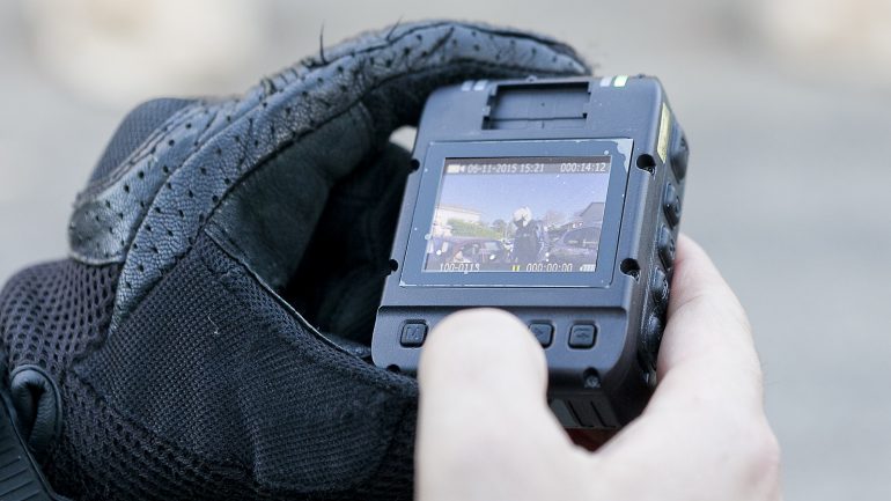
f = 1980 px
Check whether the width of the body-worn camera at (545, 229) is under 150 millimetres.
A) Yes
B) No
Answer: A
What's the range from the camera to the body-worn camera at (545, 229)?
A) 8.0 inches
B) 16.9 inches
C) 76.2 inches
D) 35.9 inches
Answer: B
